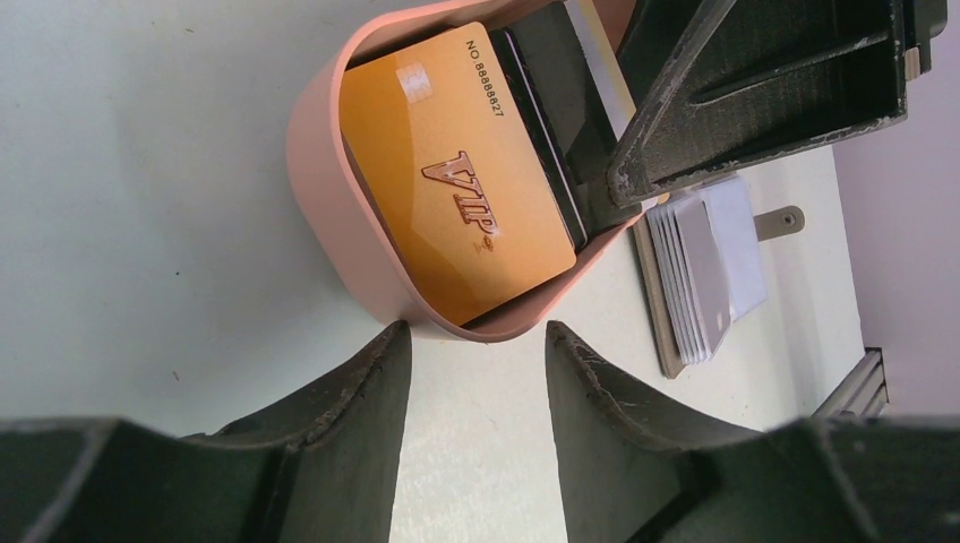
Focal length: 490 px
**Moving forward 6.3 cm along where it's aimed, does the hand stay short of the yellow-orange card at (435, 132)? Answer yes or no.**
no

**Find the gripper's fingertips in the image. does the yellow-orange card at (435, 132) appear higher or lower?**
higher

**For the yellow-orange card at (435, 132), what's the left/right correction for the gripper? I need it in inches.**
0.5 left

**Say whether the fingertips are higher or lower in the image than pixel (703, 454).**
higher

